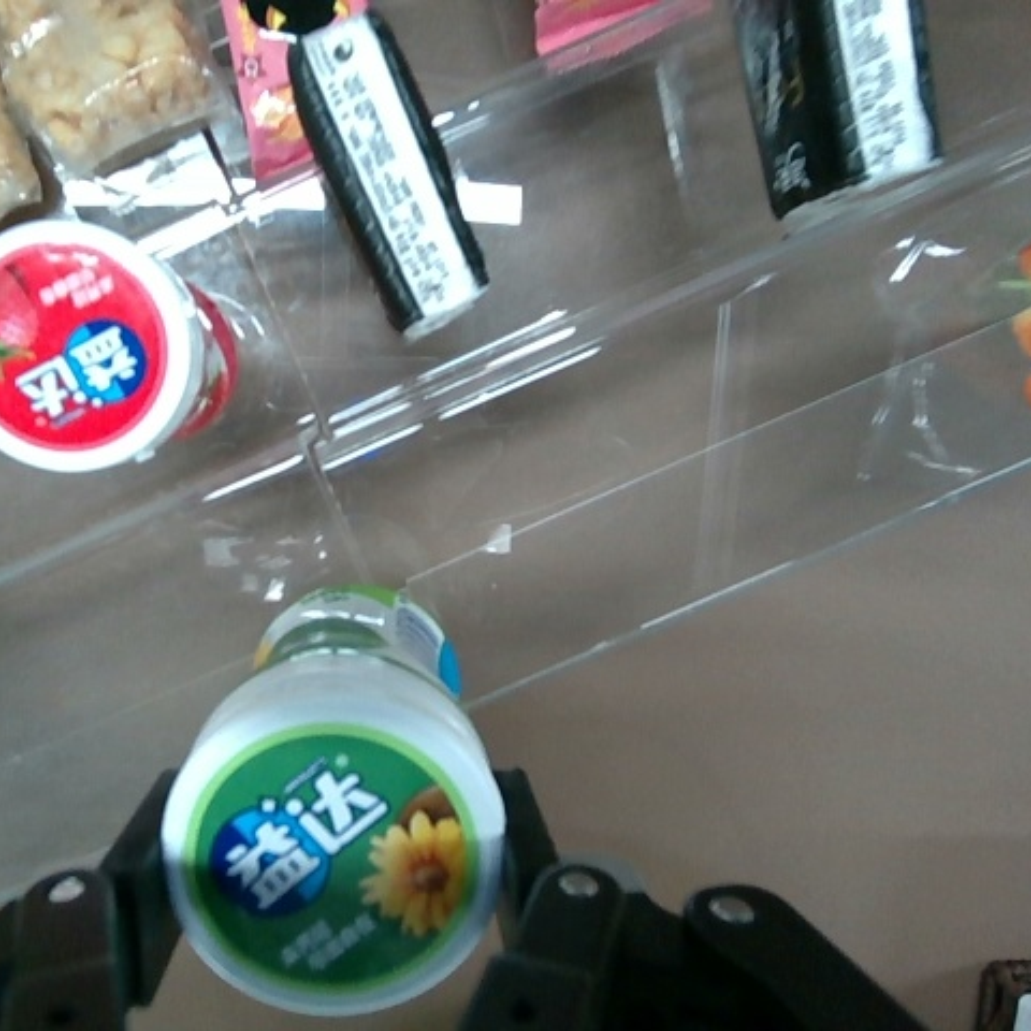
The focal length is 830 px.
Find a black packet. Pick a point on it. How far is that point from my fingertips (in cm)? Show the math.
Where the fingertips would meet: pixel (350, 801), depth ≈ 15.5 cm
Black packet: pixel (838, 76), depth ≈ 20.4 cm
Ahead = object depth − fingertip depth = 20.4 − 15.5 = 4.9 cm
Right of the fingertips ≈ 11.8 cm
Down from the fingertips ≈ -16.3 cm
Total distance = √(ahead² + right² + down²) = √(4.9² + 11.8² + (-16.3)²) = 20.7 cm
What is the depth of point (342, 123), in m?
0.201
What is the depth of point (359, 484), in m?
0.353
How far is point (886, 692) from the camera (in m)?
0.372
